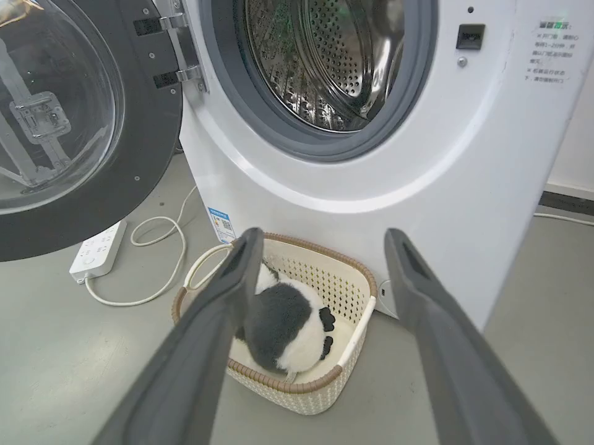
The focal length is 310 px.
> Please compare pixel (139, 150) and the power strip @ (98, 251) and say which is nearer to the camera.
pixel (139, 150)
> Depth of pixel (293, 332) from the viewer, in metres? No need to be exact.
~0.47 metres
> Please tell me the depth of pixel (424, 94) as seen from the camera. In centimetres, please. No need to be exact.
~32 centimetres
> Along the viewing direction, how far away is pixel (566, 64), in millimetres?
~224 millimetres
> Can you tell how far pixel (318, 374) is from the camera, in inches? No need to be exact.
~20 inches
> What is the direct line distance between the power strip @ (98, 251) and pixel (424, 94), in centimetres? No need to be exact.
~89 centimetres
